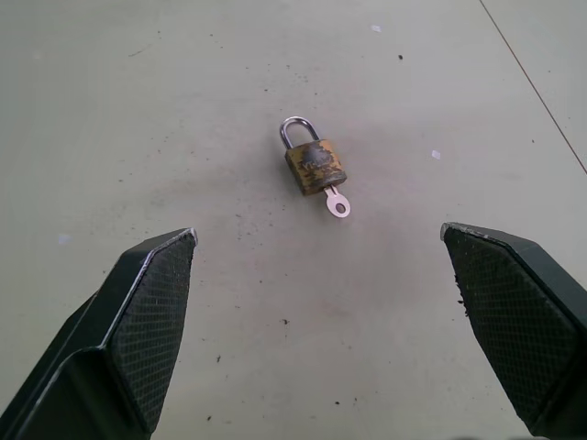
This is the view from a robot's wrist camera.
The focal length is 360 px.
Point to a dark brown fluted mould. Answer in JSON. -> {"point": null}
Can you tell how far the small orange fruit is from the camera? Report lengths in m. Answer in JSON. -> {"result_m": null}
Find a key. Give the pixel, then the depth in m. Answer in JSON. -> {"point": [337, 203], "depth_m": 0.175}
